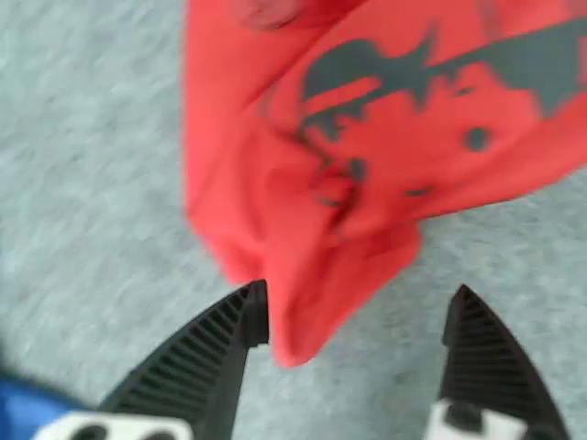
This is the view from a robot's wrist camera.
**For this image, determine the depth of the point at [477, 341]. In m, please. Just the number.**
0.099

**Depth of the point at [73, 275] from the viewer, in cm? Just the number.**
24.2

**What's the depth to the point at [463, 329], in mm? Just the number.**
104

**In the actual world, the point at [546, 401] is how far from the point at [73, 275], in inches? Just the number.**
9.4

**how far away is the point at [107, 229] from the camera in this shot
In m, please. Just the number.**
0.238

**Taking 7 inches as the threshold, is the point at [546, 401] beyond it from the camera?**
No.

